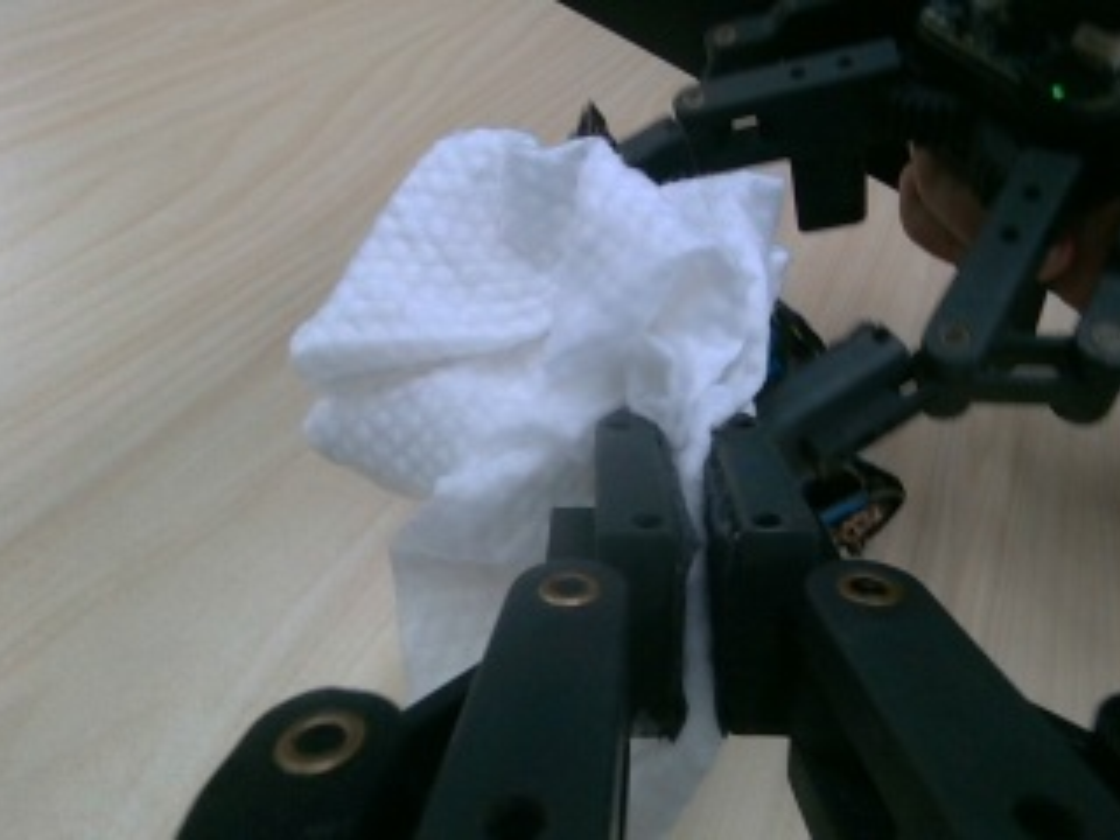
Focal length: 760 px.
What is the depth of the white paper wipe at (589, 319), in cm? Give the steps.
True size ≈ 7.9 cm
Edge pixels: (355, 466), (779, 201)
Size in pixels = √((779 − 355)² + (466 − 201)²) = 500 px
Depth = focal length × true size / size in pixels = 760 × 7.9 / 500 = 12.0 cm
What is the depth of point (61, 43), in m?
0.279
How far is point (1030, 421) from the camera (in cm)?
32.4
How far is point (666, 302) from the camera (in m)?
0.101
